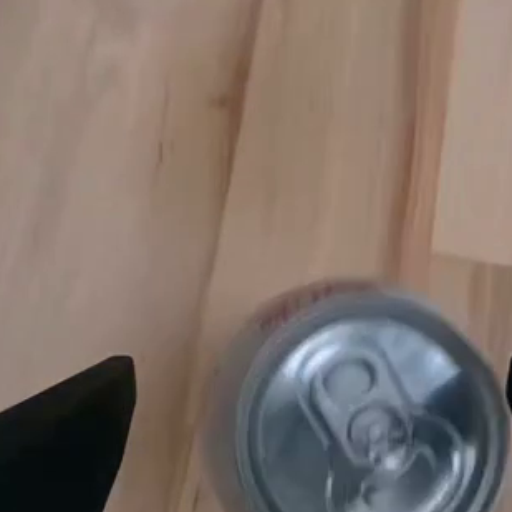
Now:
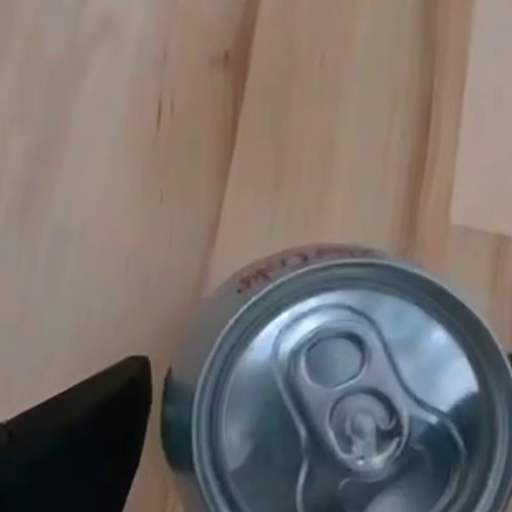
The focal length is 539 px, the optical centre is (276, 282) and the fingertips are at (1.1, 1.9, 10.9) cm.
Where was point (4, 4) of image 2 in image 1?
[17, 53]
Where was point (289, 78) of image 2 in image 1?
[281, 118]
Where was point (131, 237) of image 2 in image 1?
[135, 263]
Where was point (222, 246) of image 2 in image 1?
[221, 269]
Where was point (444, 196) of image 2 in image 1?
[427, 225]
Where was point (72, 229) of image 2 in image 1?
[80, 256]
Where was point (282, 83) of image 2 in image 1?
[275, 122]
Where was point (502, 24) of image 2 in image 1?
[480, 68]
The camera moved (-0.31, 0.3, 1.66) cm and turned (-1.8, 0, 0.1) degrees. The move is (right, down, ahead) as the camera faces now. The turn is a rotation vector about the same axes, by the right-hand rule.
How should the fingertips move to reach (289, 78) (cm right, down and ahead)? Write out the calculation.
Match in image 1: (281, 118)
Lens distortion: small
Without the rotation = (281, 118) rotated by (1.8, 0, -0.1) degrees = (281, 99)
Disparity in y = 99 - 78 = 21 px
Pixels from centre = 99 - 282 = -183 px
Depth = (focal length * move down - pixels from centre * move ahead) / disparity = (539 * 0.3 - (-183) * 1.66) / 21 = (161.7 - (-303.78)) / 21 = 465.48 / 21 = 22.2 cm
Right of the camera = (x - centre x) * depth / focal length = (289 - 276) * 22.2 / 539 = 0.5 cm
Down from the camera = (y - centre y) * depth / focal length = (78 - 282) * 22.2 / 539 = -8.4 cm
From the fingertips = (right, down, depth) - fingertips = (0.5, -8.4, 22.2) - (1.1, 1.9, 10.9) = (-0.6, -10.3, 11.3) cm
Between the fingers? no
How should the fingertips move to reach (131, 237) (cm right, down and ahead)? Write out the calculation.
Match in image 1: (135, 263)
Lens distortion: small
Without the rotation = (135, 263) rotated by (1.8, 0, -0.1) degrees = (135, 246)
Disparity in y = 246 - 237 = 9 px, too small to triangulate
Estimated depth ~ 20.5 cm
Right of the camera = (x - centre x) * depth / focal length = (131 - 276) * 20.5 / 539 = -5.5 cm
Down from the camera = (y - centre y) * depth / focal length = (237 - 282) * 20.5 / 539 = -1.7 cm
From the fingertips = (right, down, depth) - fingertips = (-5.5, -1.7, 20.5) - (1.1, 1.9, 10.9) = (-6.6, -3.6, 9.6) cm
Between the fingers? no
